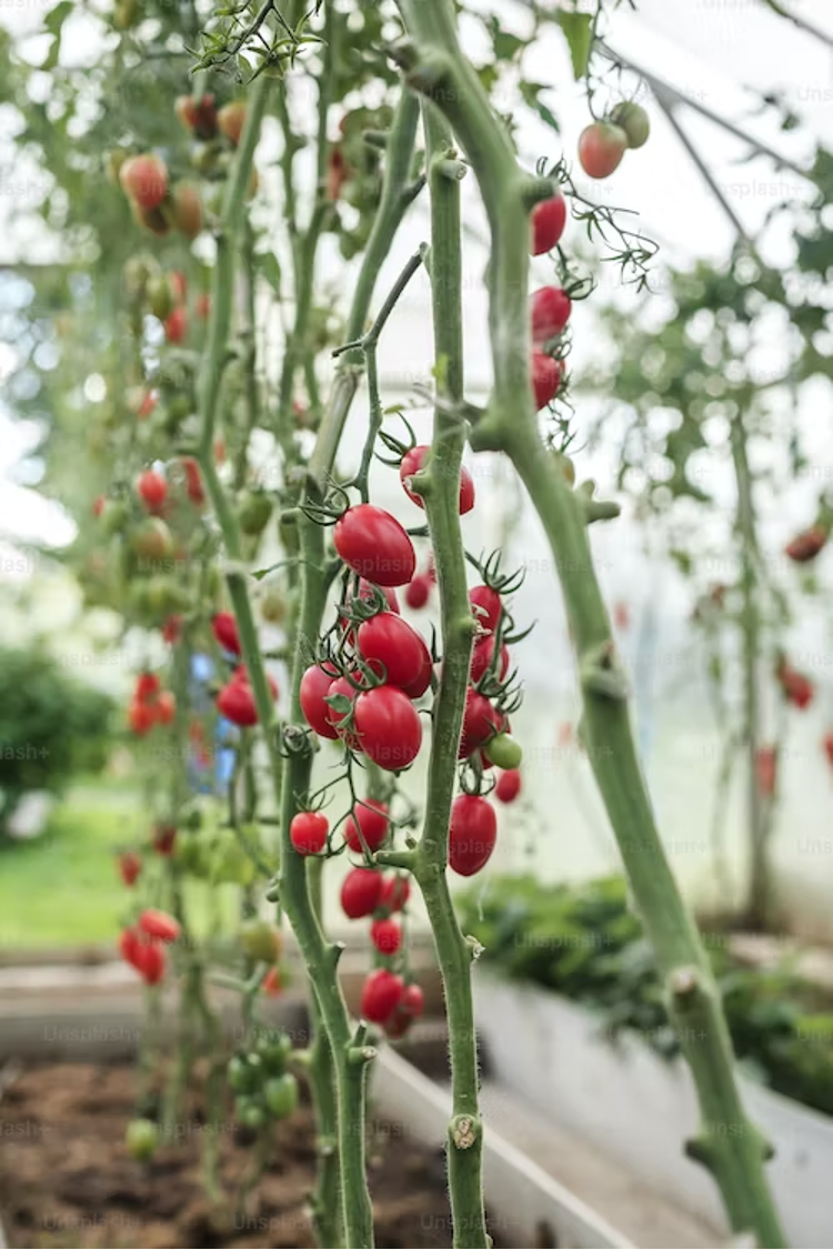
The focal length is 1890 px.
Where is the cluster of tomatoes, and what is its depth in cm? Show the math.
Position in the image: (149, 944)
Edge pixels: (142, 980), (157, 911)
Span in the image = √((157 - 142)² + (980 - 911)²) = 71 px
Real span ≈ 7.2 cm
Distance from the camera = focal length × real span / span in the image = 1890 × 7.2 / 71 = 191.7 cm
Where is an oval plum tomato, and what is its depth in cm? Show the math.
Position in the image: (395, 653)
Edge pixels: (368, 621), (425, 691)
Span in the image = √((425 - 368)² + (691 - 621)²) = 90 px
Real span ≈ 4.6 cm
Distance from the camera = focal length × real span / span in the image = 1890 × 4.6 / 90 = 96.6 cm
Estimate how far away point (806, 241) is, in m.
2.072
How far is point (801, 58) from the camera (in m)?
2.156
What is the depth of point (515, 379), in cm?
86.2
